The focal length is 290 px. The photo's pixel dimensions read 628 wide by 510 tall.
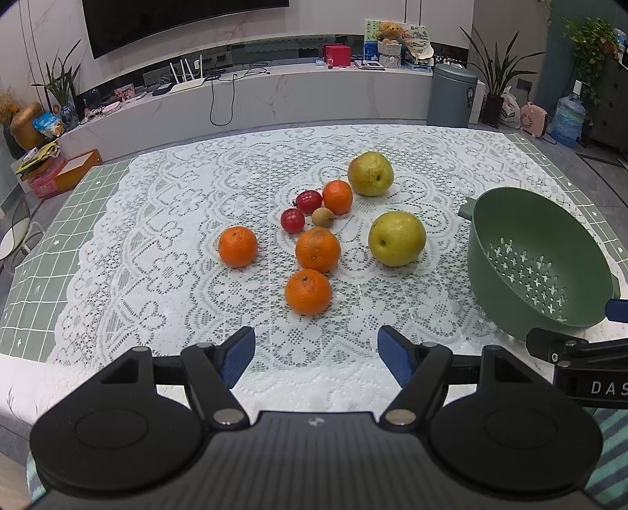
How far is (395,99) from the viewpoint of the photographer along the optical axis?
4.839 ft

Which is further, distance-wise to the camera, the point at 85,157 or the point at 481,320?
the point at 85,157

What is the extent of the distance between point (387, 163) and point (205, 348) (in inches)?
13.78

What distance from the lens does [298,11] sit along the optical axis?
1.23 meters

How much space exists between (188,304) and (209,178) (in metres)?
0.25

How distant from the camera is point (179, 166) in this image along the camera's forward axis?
0.50 metres

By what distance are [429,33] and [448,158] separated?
1.59 m

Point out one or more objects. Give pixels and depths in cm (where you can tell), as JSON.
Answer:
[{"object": "smooth yellow-green pear", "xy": [397, 239], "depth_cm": 28.9}, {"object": "small fuzzy brown kiwi", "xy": [323, 217], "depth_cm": 35.9}, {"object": "white lace cloth", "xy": [165, 251]}]

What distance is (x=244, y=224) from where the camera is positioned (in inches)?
15.04

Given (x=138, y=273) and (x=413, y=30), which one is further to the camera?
(x=413, y=30)

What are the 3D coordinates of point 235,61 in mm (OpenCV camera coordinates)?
(-499, -1249, 1463)

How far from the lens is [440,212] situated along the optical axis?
1.282 ft

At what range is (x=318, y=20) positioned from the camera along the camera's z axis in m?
1.28

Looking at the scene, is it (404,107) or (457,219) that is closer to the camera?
(457,219)

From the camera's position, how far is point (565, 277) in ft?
0.92

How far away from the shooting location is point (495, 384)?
6.4 centimetres

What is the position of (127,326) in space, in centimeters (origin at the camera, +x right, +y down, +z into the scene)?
(-21.8, 7.5, 28.4)

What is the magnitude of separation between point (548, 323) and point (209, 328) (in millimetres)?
324
